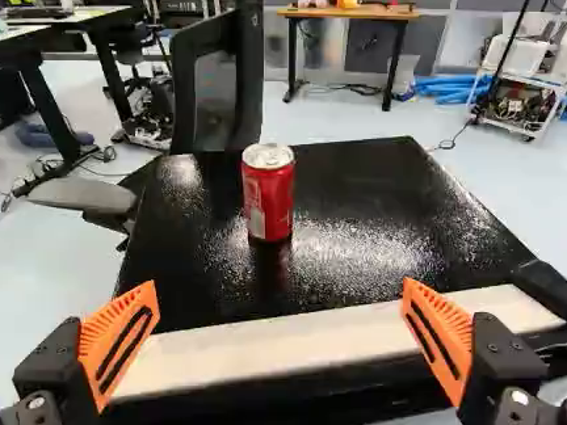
What's the distance between the red can located at (268, 201) and the office chair located at (217, 81), in inches? Digits only. -> 16.8
In this picture, how far from the camera is the red can located at (268, 201), in inches? Digits only. -> 13.2
distance camera the spot at (129, 0)
Give it in inches. Digits only. -> 86.0
Need to know the nearer one: the spot at (516, 312) or the small table located at (352, 13). -> spot at (516, 312)
Please determine whether the office chair located at (217, 81) is closer to the camera than the spot at (105, 43). Yes or no? -> yes
From this vantage point, how far off is the spot at (265, 332), in inches? Digits only. -> 11.2
How far does the camera sit from the spot at (467, 327), in inches? Digits only. -> 5.3
